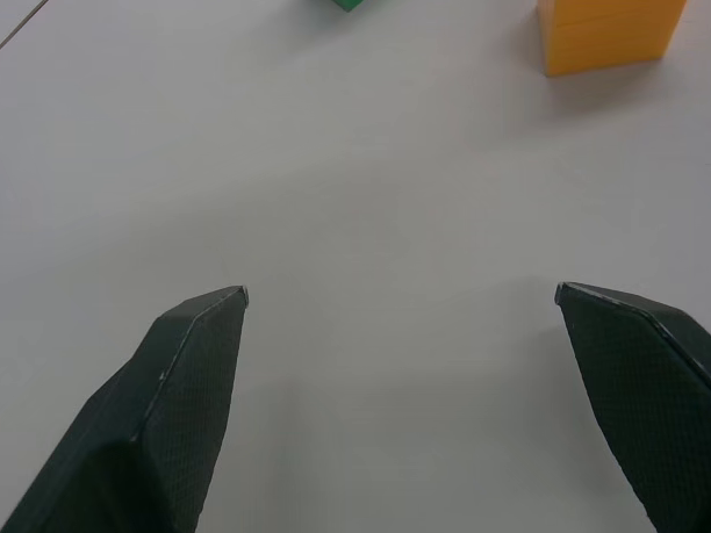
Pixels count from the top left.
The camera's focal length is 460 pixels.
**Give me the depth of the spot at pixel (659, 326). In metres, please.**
0.070

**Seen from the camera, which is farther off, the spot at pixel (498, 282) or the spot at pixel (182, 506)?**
spot at pixel (498, 282)

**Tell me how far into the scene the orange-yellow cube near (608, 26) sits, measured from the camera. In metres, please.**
0.119

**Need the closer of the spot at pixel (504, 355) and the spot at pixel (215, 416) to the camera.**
spot at pixel (215, 416)

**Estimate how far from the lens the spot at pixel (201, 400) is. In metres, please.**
0.072

